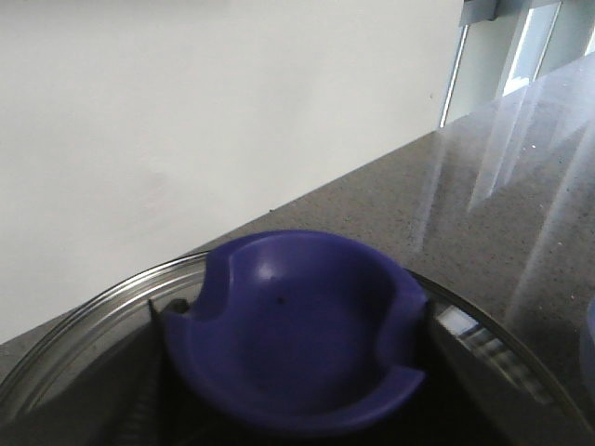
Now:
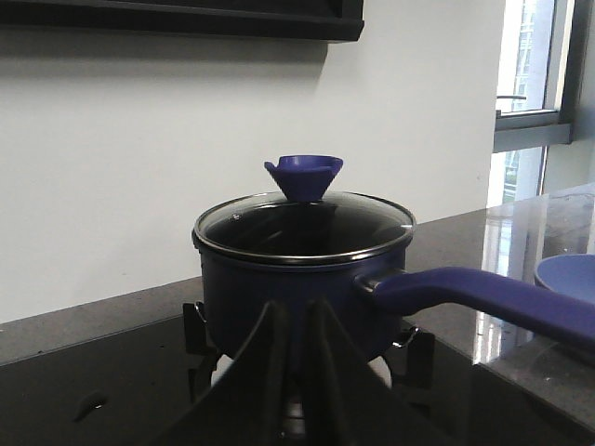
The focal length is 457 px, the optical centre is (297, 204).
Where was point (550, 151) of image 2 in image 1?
[471, 31]
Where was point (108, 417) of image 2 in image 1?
out of view
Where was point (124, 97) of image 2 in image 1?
out of view
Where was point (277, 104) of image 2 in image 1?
[162, 16]
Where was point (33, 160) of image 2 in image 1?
out of view
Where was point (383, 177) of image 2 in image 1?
[326, 115]
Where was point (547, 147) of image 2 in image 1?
[467, 26]
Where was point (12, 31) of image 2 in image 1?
out of view
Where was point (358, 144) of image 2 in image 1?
[295, 72]
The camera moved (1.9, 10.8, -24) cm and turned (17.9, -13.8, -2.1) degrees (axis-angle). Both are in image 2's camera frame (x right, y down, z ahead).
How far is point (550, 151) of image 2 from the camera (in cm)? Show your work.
Match in image 1: (471, 31)
Lens distortion: small
With the camera's turn undone = (471, 31) rotated by (-17.9, 13.8, 2.1) degrees = (600, 179)
Parallax in x = 600 - 550 = 50 px
Pixels from centre = 600 - 297 = 303 px
Depth = (focal length * move right - pixels from centre * move ahead) / parallax = (457 * 1.9 - 303 * (-24)) / 50 = (868.3 - (-7272)) / 50 = 8140.3 / 50 = 162.8 cm
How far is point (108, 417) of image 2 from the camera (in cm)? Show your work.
Match in image 1: out of view, so can't triangulate
Estimated depth ~ 36.9 cm
